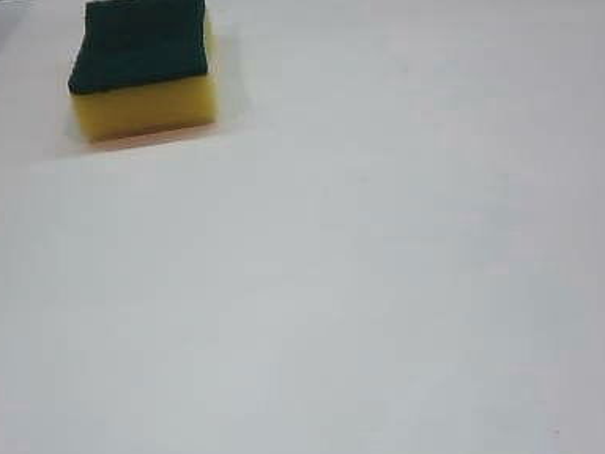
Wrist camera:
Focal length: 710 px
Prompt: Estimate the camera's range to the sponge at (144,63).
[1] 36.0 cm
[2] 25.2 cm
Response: 1

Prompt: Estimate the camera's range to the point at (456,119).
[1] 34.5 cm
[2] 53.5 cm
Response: 1

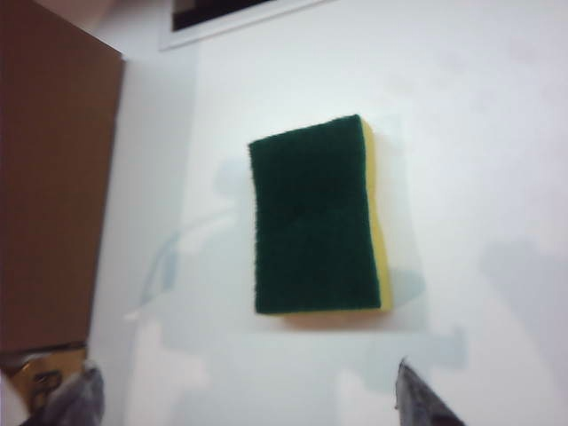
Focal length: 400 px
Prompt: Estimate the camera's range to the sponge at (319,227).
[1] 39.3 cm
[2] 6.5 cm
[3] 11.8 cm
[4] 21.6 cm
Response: 4

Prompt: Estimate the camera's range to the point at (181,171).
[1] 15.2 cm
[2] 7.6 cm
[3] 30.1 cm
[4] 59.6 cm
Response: 3

